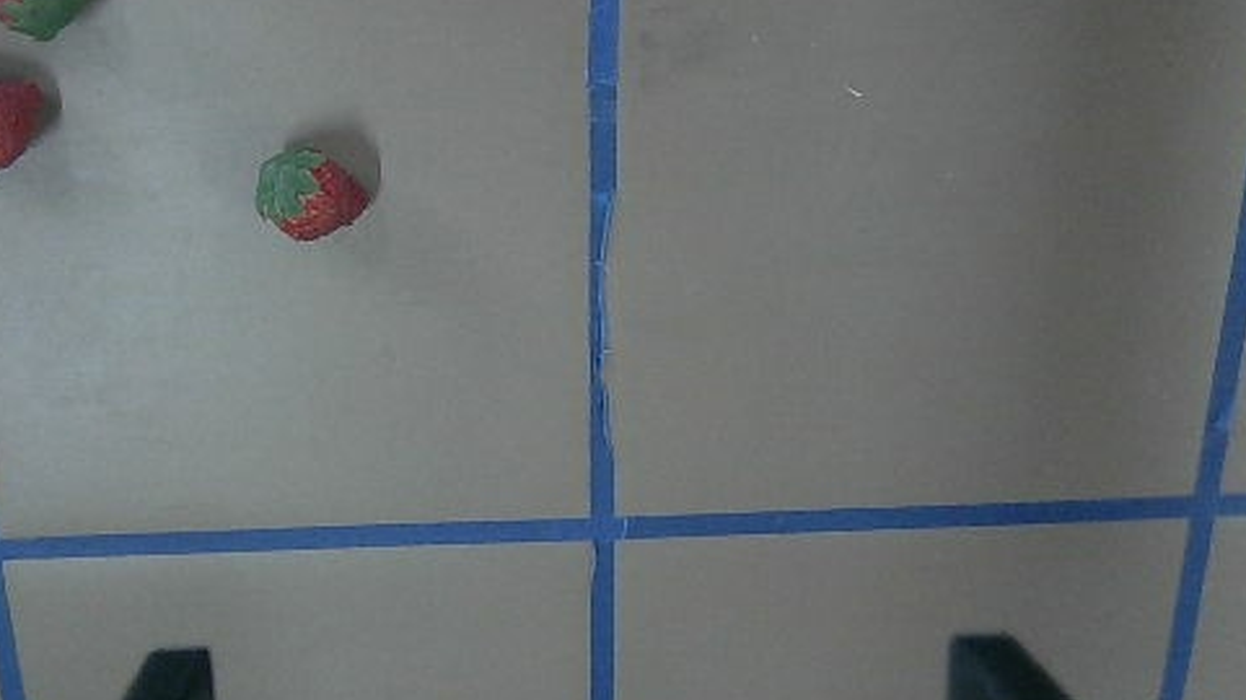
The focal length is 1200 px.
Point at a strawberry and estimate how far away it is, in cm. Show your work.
Pixel: (309, 195)
Edge pixels: (270, 160), (336, 226)
Apparent size = √((336 − 270)² + (226 − 160)²) = 93 px
Physical size ≈ 3.1 cm
Distance = focal length × physical size ÷ apparent size = 1200 × 3.1 ÷ 93 = 40.0 cm
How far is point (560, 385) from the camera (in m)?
0.451
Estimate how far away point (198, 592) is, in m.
0.476
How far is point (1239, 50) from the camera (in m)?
0.414
